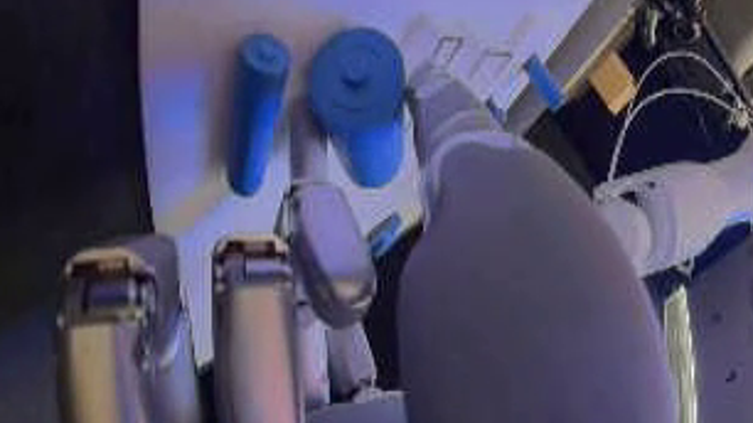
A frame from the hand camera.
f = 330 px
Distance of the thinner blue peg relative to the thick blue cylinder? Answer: 42 millimetres
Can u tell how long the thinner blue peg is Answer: 47 millimetres
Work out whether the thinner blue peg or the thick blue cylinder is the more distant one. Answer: the thick blue cylinder
